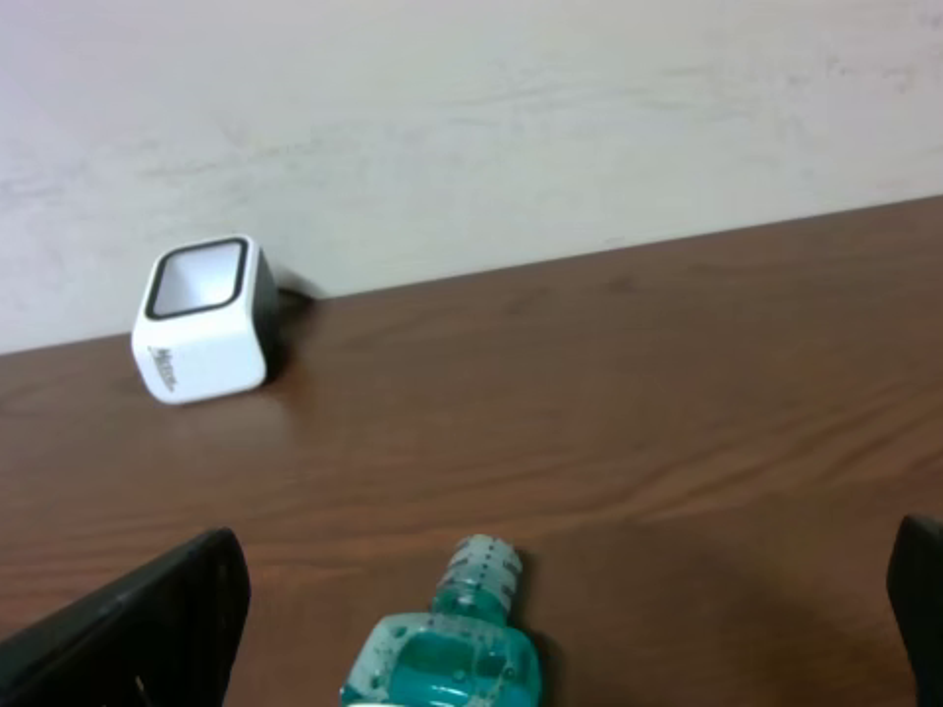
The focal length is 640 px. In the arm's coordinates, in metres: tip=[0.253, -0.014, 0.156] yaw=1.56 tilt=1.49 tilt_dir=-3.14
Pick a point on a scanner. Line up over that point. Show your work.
Scanner: at (207, 321)
Spot straight below the gripper: below the picture
Error right in the picture ≈ -0.268 m
Error up in the picture ≈ 0.334 m
Picture right, in the arm's axes = (cos(yaw), sin(yaw)) = (cos(1.56), sin(1.56)) = (0.011, 1.000)
Picture up, in the arm's axes = (-sin(yaw), cos(yaw)) = (-1.000, 0.011)
Move = error right * picture right + error up * picture up = -0.268 * (0.011, 1.000) + 0.334 * (-1.000, 0.011) = (-0.337, -0.264) m
New position = tip + move = (0.253, -0.014) + (-0.337, -0.264) = (-0.084, -0.278) m
Length of the move = sqrt((-0.337)^2 + (-0.264)^2) = 0.428 m
Lined up before moving (within 0.02 m)? 0.428 >= 0.02, so no
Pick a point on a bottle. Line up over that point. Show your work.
Bottle: at (448, 654)
Spot straight below the gripper: below the picture
Error right in the picture ≈ -0.060 m
Error up in the picture ≈ 0.080 m
Picture right, in the arm's axes = (cos(yaw), sin(yaw)) = (cos(1.56), sin(1.56)) = (0.011, 1.000)
Picture up, in the arm's axes = (-sin(yaw), cos(yaw)) = (-1.000, 0.011)
Move = error right * picture right + error up * picture up = -0.060 * (0.011, 1.000) + 0.080 * (-1.000, 0.011) = (-0.081, -0.059) m
New position = tip + move = (0.253, -0.014) + (-0.081, -0.059) = (0.172, -0.073) m
Length of the move = sqrt((-0.081)^2 + (-0.059)^2) = 0.100 m
Lined up before moving (within 0.02 m)? 0.100 >= 0.02, so no
